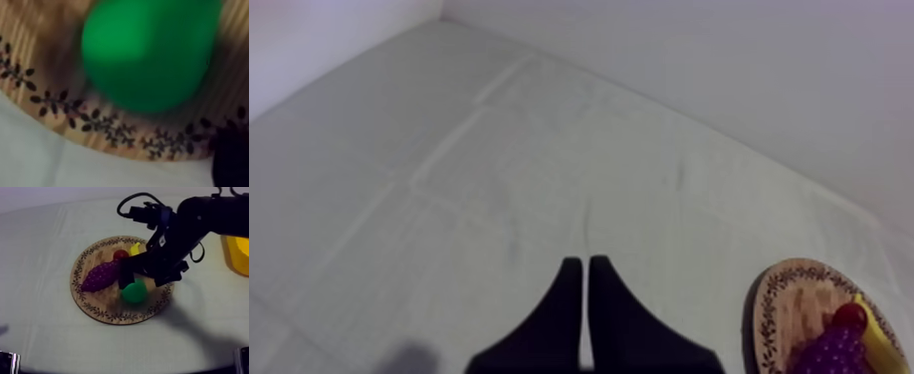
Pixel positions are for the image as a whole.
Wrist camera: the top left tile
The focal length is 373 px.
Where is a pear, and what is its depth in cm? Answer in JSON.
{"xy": [154, 39], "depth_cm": 16.5}
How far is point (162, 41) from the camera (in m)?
0.165
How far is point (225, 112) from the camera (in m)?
0.206
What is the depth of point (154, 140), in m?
0.225
